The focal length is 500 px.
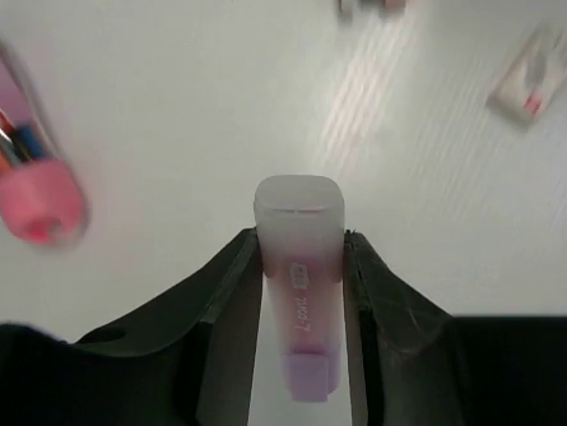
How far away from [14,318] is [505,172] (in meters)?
0.318

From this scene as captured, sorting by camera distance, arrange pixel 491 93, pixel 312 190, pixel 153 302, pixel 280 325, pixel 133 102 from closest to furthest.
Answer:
pixel 153 302 < pixel 312 190 < pixel 280 325 < pixel 491 93 < pixel 133 102

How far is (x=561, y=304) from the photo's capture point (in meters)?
0.292

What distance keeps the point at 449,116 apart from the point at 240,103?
0.128 meters

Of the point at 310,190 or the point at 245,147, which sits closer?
the point at 310,190

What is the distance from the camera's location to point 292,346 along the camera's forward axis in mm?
174

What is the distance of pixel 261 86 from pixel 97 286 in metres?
0.161

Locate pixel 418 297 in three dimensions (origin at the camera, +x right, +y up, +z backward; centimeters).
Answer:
(2.6, -1.6, -9.4)

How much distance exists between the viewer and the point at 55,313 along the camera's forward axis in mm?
327

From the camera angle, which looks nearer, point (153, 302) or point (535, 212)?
point (153, 302)

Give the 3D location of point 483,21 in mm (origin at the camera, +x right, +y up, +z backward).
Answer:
(121, 116, -288)

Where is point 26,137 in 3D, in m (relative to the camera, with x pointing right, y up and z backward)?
(-0.146, 0.043, -0.292)

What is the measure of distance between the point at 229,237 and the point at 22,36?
0.183 meters

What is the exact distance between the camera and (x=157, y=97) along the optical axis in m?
0.313

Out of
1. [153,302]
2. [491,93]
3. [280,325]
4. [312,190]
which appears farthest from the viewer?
[491,93]

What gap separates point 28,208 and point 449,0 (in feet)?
0.890

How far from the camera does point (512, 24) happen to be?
286mm

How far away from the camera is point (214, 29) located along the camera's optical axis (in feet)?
1.005

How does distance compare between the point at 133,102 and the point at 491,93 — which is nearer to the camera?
the point at 491,93

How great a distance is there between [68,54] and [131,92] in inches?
1.88

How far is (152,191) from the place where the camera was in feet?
1.037

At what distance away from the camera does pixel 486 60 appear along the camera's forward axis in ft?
0.948

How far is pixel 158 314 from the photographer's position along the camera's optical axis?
0.288 ft
